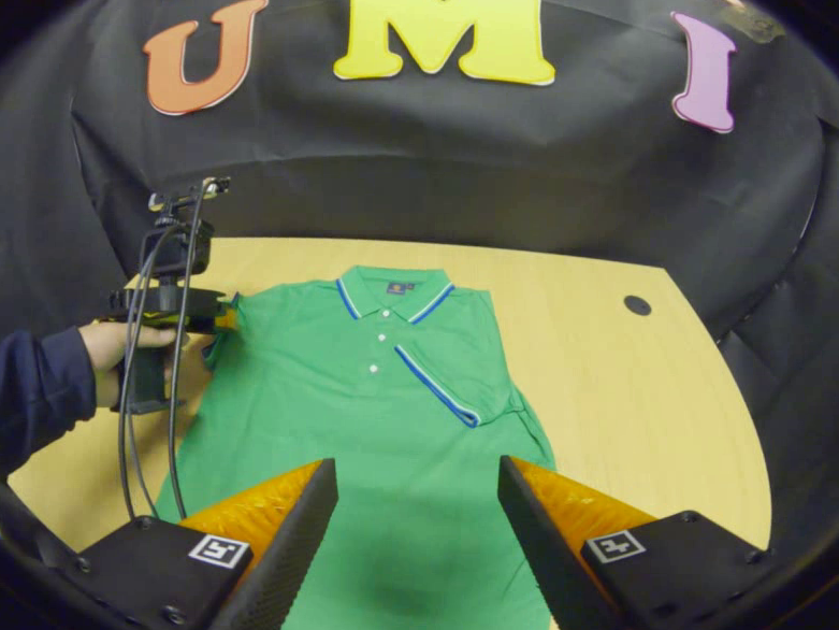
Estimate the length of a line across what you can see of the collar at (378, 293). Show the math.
Actual size ~ 15.9 cm
Edges: (339, 292), (445, 297)
Size in pixels = sqrt((445 - 339)**2 + (297 - 292)**2) = 106 px
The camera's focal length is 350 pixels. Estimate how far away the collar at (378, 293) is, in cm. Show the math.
Distance from the camera = focal length * actual size / size in pixels = 350 * 15.9 / 106 = 52.5 cm
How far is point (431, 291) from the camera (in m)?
0.519
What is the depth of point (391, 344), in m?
0.434
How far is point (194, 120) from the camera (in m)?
0.466
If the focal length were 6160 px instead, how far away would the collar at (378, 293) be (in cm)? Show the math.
Distance from the camera = focal length * actual size / size in pixels = 6160 * 15.9 / 106 = 924.0 cm
